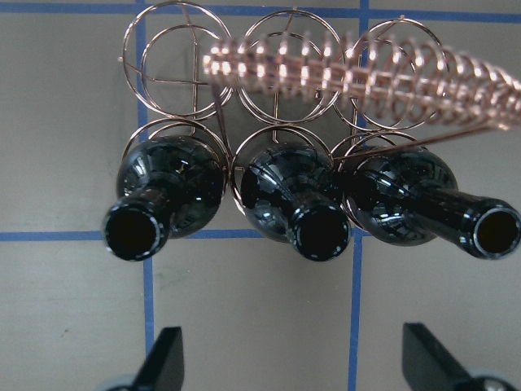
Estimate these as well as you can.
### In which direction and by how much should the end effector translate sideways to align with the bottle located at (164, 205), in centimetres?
left by 5.7

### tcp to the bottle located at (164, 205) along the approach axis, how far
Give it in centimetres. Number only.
1.9

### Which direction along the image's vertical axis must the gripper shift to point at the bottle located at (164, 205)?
up

